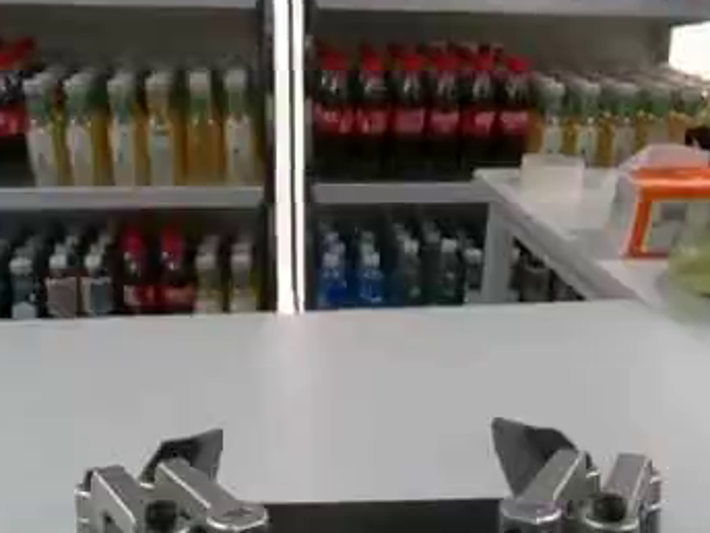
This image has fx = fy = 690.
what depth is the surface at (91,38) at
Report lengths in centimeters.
approximately 154.0 centimeters
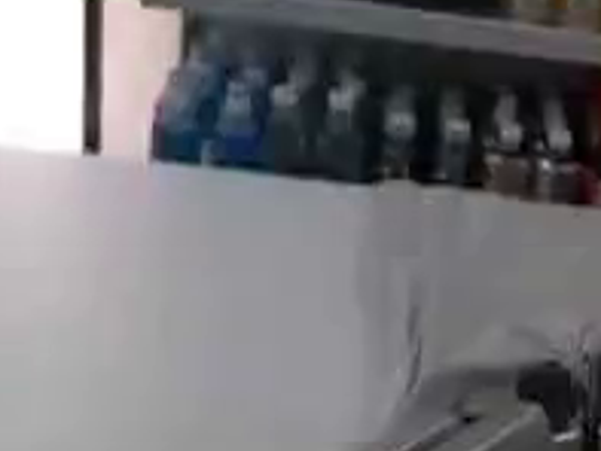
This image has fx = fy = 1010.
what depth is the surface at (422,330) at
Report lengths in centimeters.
approximately 42.3 centimeters
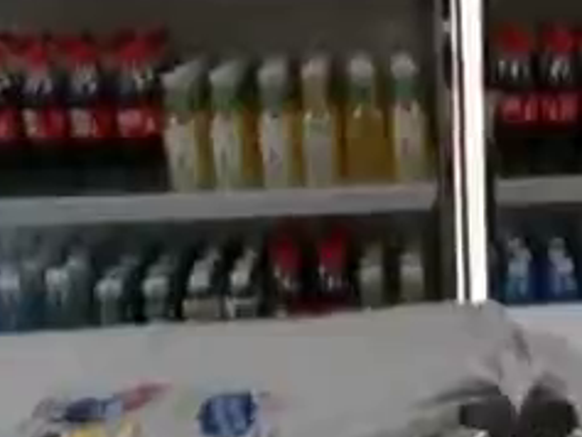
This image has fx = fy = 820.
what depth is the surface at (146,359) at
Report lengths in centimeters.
approximately 59.2 centimeters
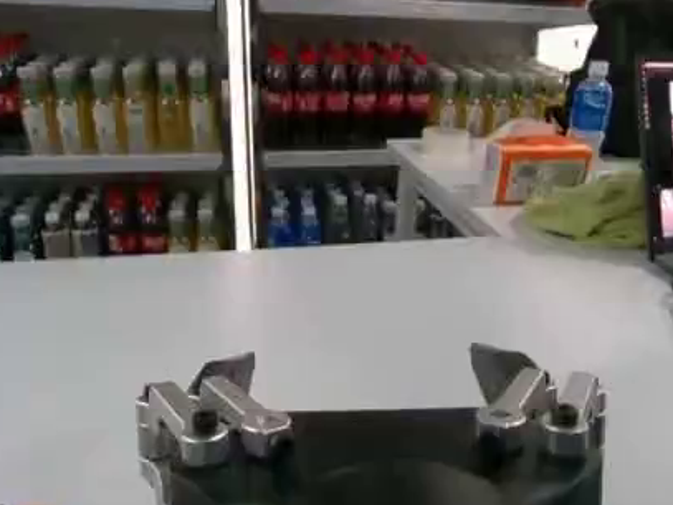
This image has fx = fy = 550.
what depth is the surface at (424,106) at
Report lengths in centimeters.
approximately 139.6 centimeters
